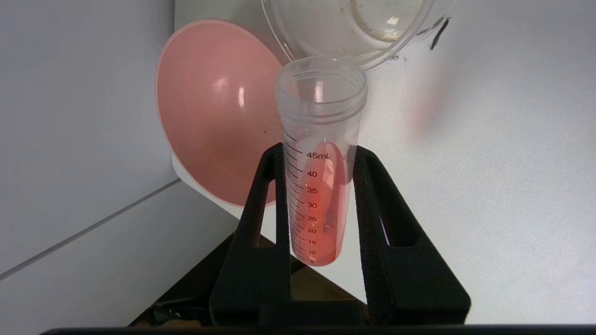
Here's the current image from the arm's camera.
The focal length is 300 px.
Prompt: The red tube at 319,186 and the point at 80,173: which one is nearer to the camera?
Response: the red tube at 319,186

